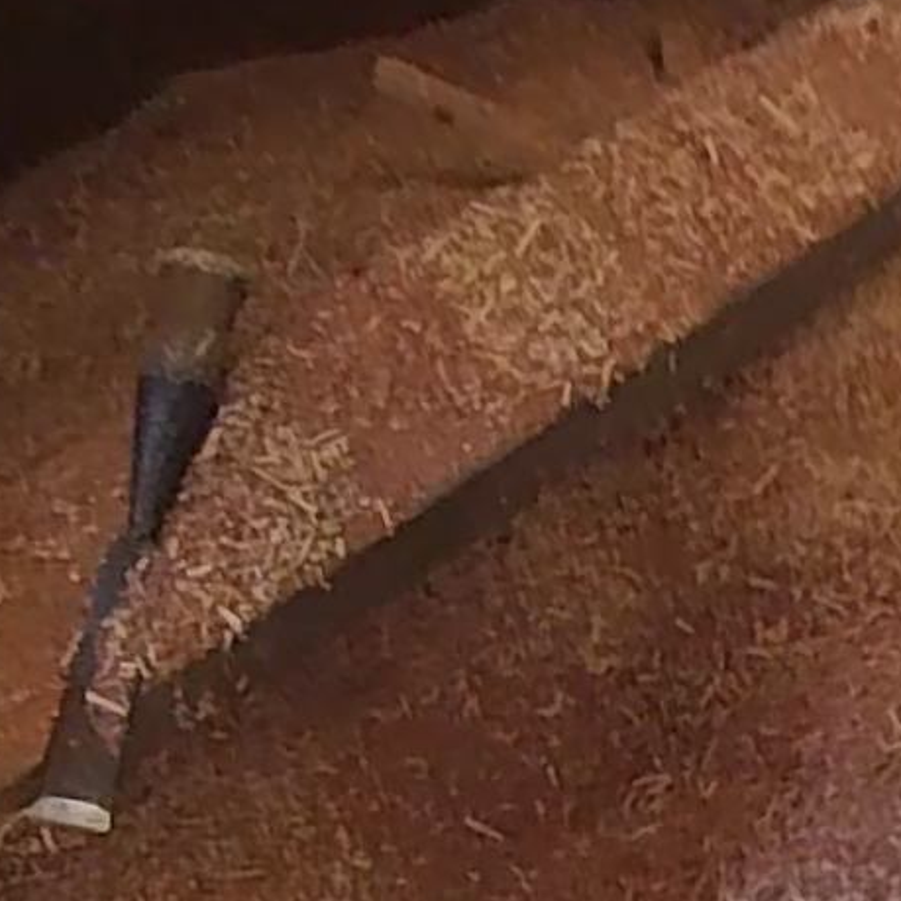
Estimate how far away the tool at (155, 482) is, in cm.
52.9
